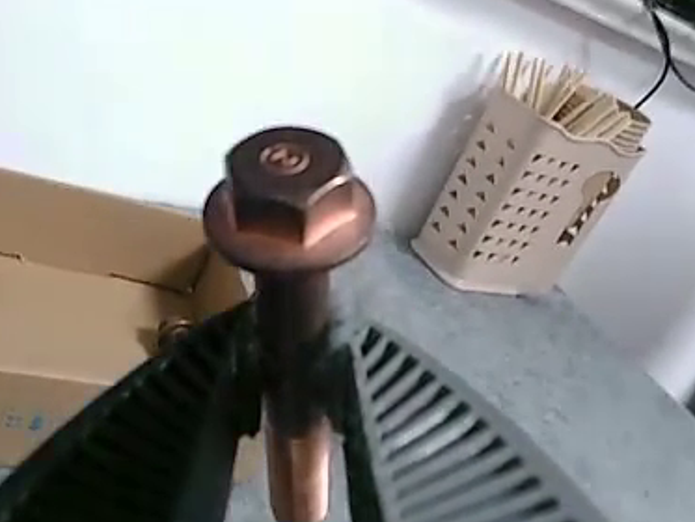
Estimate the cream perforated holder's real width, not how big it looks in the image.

4.8 inches

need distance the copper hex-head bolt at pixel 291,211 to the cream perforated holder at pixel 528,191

21.7 inches

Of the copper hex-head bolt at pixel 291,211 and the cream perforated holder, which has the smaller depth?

The copper hex-head bolt

